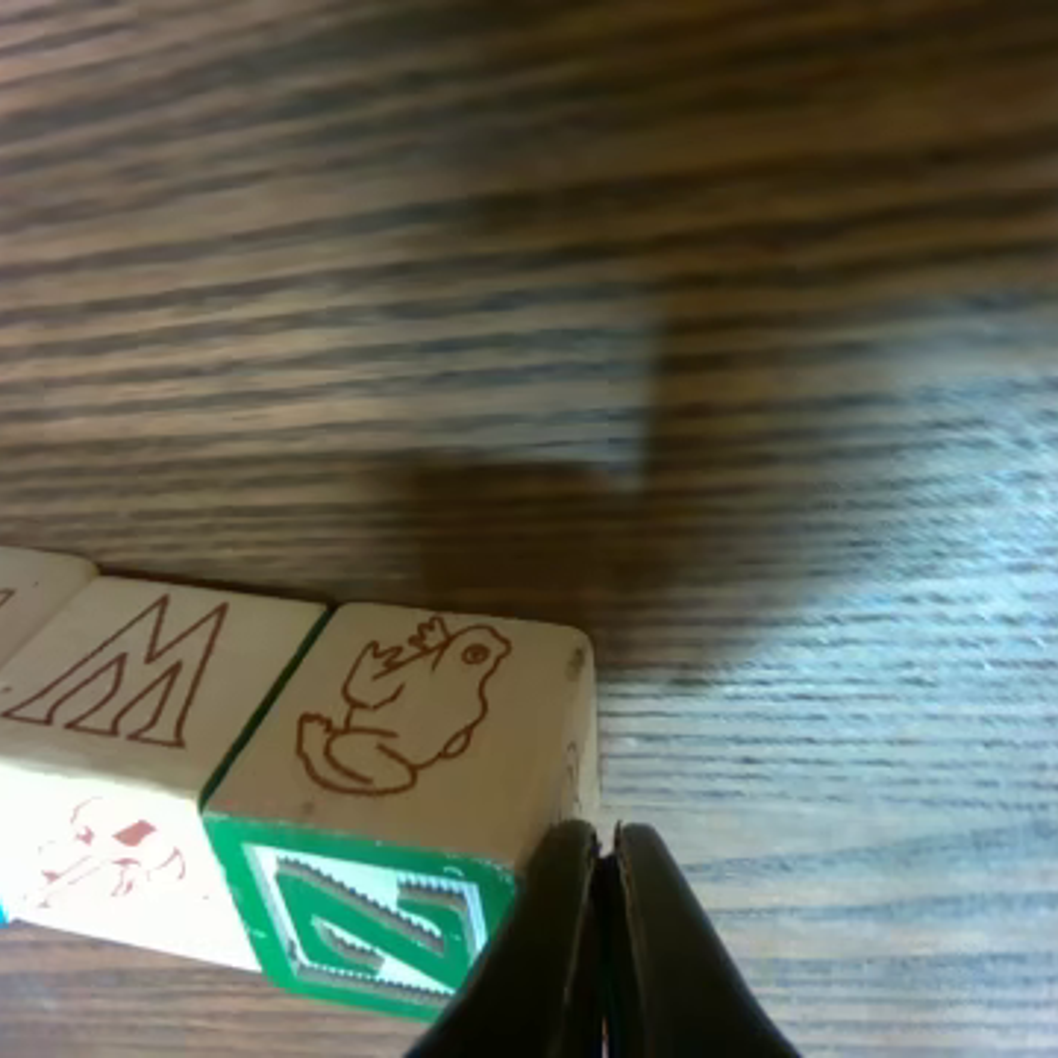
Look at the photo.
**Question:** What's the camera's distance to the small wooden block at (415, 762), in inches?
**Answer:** 3.5 inches

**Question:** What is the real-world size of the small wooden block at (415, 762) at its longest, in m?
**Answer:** 0.045 metres

